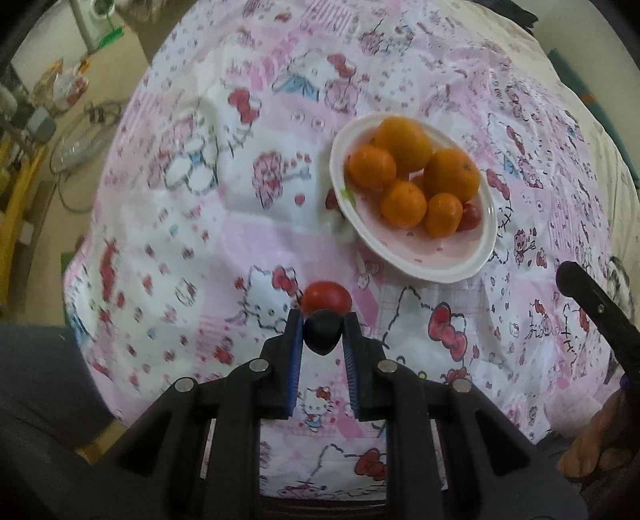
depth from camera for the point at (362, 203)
Roughly 8.8 in
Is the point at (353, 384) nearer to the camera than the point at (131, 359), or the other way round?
The point at (353, 384)
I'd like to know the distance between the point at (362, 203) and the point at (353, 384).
Roughly 6.9 in
